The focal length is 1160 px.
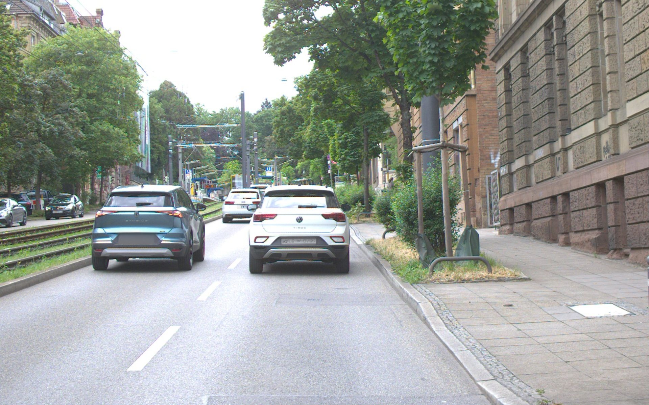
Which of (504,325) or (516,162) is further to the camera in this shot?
(516,162)

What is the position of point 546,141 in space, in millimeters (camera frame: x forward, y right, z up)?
(25521, 4945, 1242)

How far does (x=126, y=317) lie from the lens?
13.6m

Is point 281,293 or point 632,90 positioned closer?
point 281,293

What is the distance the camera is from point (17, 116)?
63603 millimetres

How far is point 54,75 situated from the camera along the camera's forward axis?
7553 cm

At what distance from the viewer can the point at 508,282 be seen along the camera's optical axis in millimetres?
16013

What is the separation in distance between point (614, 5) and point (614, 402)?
43.4ft

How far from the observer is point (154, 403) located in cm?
828

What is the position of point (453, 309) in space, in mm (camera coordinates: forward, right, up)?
(13141, 1491, -1250)

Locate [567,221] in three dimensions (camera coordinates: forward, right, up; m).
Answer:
(23.88, 5.06, -0.48)

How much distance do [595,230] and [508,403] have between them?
44.7ft

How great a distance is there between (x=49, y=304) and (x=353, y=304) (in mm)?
3944

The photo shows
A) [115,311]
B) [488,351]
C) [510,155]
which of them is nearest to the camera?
[488,351]

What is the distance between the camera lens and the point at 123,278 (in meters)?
18.9

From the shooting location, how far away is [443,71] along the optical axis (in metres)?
17.4

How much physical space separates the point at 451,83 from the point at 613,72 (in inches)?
166

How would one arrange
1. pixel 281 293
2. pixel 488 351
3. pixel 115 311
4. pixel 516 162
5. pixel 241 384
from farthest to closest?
1. pixel 516 162
2. pixel 281 293
3. pixel 115 311
4. pixel 488 351
5. pixel 241 384

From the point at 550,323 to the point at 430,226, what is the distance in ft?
19.9

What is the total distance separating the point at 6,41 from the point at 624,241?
1311 inches

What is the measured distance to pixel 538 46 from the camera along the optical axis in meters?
25.9

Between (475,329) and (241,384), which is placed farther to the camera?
(475,329)

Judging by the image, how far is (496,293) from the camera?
1463cm
